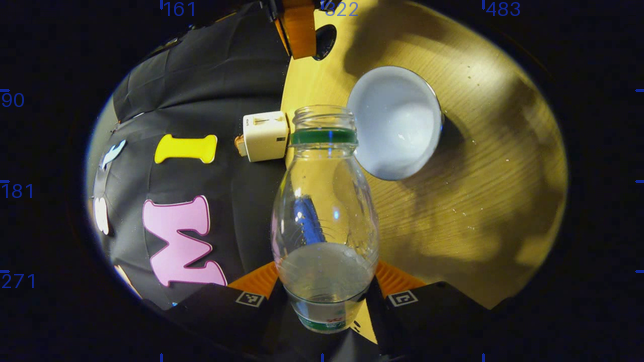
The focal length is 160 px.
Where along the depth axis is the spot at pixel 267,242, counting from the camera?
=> 44.6 cm
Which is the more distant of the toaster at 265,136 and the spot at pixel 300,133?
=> the toaster at 265,136
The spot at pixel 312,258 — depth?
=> 7.4 cm
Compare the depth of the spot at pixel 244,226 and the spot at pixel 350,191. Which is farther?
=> the spot at pixel 244,226
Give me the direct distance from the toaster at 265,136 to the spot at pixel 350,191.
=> 48.9 cm
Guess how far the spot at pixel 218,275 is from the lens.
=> 31.2 cm
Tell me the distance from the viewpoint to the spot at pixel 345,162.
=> 7.7 cm
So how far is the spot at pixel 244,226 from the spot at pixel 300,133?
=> 46.6 cm
